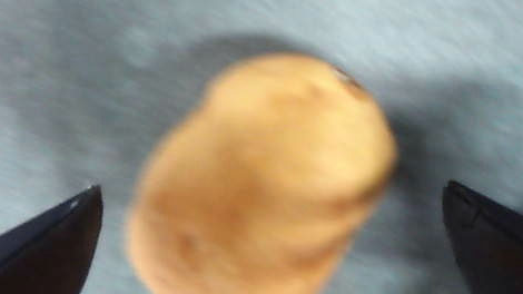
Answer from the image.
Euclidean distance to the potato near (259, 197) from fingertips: 0.4 centimetres.
